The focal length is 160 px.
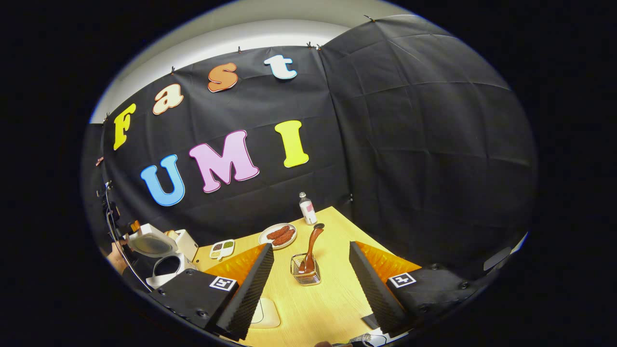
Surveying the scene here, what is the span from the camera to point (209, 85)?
637 millimetres

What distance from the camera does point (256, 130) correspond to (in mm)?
801

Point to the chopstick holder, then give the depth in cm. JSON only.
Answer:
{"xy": [305, 271], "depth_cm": 35.6}

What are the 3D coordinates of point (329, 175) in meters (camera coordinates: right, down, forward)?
(0.134, -0.013, 1.012)

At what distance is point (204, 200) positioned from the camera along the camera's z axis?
0.73 meters

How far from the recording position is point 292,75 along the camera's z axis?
85.4 cm

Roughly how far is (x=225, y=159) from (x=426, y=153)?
1.01 m

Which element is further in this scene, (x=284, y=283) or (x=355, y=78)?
(x=355, y=78)

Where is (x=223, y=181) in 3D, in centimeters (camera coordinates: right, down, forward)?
(-47.1, 3.1, 76.3)

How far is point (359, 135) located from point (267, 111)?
0.58m

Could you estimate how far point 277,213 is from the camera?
898mm

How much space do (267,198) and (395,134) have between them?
807 millimetres

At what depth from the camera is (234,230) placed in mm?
811

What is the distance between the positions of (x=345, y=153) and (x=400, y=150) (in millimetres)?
428

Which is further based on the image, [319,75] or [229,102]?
[319,75]

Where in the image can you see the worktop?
[328,299]

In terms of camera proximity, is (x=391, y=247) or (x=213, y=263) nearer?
(x=213, y=263)

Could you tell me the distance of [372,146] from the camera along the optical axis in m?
0.82

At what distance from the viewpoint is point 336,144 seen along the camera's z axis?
1.02 metres
